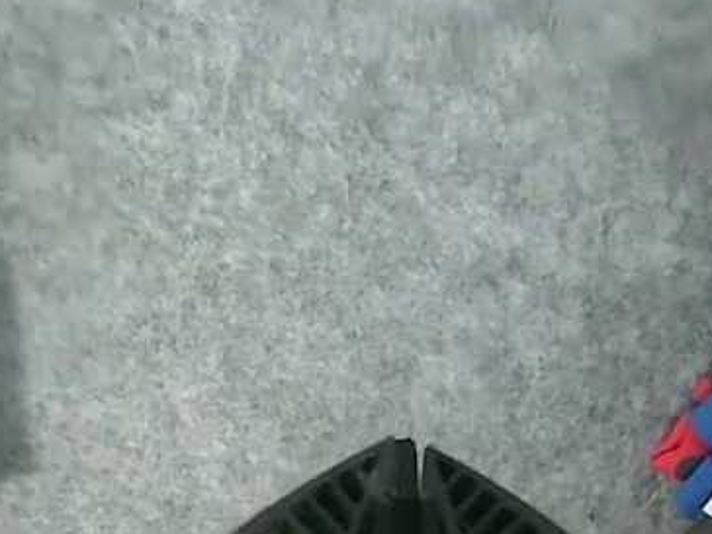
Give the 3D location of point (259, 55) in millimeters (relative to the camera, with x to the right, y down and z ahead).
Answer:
(-27, -60, 262)

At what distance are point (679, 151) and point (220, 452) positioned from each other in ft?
0.54

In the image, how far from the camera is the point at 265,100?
0.862ft

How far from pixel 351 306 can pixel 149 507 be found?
3.43 inches

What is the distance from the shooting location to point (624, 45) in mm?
252

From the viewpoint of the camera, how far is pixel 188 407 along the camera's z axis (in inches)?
10.70

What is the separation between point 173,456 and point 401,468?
0.16m

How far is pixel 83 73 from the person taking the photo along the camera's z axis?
26.7cm

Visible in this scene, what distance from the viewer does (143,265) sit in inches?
10.62

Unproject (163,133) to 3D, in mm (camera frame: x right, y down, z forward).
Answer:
(-54, -38, 266)

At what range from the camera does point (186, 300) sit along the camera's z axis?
26.9cm

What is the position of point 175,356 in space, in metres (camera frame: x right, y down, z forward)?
(-0.053, 0.027, 0.271)

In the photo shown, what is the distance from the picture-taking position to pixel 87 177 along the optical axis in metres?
0.27

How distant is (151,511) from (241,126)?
0.391ft

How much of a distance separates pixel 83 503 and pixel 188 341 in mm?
60

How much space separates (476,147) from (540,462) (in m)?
0.10

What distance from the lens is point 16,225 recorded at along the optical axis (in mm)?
272

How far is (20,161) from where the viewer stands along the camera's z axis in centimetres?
27.1
